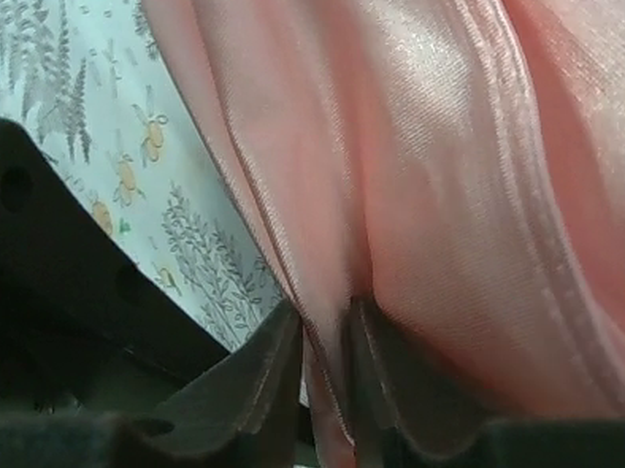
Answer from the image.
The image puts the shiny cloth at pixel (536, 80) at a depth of 9cm.
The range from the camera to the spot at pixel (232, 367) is 10cm.
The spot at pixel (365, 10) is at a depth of 11cm.
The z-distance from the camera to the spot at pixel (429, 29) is 10cm.
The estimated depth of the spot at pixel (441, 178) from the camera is 11cm.
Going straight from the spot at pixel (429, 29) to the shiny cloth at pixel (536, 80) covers 2cm.
